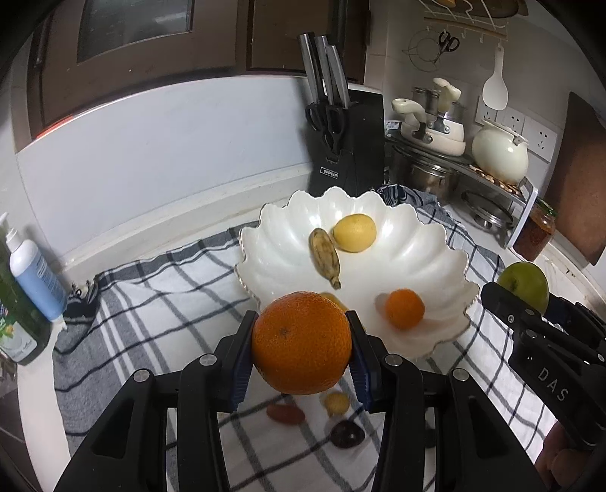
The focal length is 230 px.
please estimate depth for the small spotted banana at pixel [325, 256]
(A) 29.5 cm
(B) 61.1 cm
(A) 29.5 cm

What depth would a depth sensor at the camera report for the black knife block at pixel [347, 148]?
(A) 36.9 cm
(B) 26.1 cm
(A) 36.9 cm

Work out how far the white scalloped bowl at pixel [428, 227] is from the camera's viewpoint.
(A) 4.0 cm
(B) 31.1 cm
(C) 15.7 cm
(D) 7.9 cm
(B) 31.1 cm

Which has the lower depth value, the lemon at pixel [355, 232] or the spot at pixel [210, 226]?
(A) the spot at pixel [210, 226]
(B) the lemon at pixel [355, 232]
(B) the lemon at pixel [355, 232]

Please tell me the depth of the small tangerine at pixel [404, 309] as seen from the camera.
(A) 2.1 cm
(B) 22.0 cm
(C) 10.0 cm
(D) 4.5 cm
(B) 22.0 cm

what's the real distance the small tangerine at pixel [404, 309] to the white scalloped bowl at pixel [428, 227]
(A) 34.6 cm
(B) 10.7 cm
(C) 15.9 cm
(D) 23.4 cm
(C) 15.9 cm

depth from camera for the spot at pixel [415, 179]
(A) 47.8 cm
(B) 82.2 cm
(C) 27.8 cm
(A) 47.8 cm

